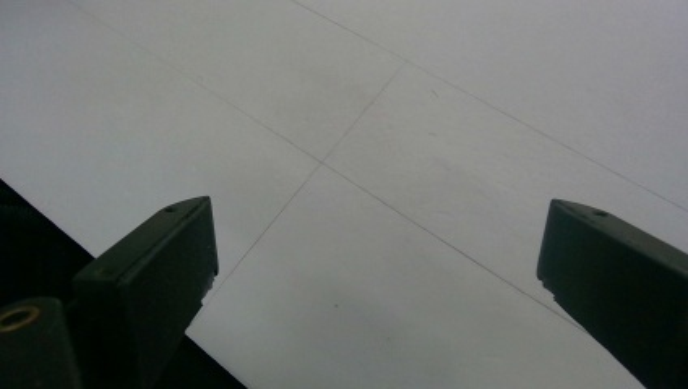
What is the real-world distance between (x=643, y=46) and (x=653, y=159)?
90 millimetres

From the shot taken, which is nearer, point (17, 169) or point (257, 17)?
point (17, 169)

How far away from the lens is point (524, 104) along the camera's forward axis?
0.218m

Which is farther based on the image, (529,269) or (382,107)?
(382,107)

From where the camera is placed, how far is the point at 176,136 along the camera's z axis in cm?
20.4

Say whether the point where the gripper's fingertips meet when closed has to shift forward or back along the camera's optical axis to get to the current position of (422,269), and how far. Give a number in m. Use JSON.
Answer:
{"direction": "forward", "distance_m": 0.066}

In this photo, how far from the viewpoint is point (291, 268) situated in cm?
17.7

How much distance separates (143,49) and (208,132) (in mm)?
81

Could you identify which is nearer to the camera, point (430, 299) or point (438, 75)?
point (430, 299)

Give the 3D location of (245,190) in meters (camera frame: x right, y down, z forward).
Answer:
(-0.053, -0.002, 0.192)

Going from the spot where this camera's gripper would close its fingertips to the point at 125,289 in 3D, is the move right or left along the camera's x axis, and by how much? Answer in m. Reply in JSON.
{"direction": "left", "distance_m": 0.044}

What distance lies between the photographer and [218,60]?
22.6cm

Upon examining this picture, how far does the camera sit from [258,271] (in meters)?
0.176

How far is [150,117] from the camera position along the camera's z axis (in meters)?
0.209

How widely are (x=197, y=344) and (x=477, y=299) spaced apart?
0.136 metres

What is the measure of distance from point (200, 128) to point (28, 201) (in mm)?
96

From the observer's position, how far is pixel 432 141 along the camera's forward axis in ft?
0.678

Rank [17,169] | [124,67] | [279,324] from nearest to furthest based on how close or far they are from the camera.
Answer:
[279,324] < [17,169] < [124,67]

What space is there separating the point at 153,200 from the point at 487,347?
185 millimetres

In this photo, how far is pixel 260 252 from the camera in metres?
0.180

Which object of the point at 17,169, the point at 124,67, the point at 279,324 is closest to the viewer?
the point at 279,324

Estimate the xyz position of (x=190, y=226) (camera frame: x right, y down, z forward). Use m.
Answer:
(-0.034, 0.007, 0.079)

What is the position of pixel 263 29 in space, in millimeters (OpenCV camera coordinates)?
(-54, -111, 237)

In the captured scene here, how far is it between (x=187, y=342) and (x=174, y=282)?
11.2 centimetres

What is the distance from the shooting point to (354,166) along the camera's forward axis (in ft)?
0.654

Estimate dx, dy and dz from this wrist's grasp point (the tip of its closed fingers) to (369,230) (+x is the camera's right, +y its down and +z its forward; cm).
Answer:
(0.5, 1.3, 7.3)

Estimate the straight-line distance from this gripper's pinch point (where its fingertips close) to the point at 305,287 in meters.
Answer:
0.078
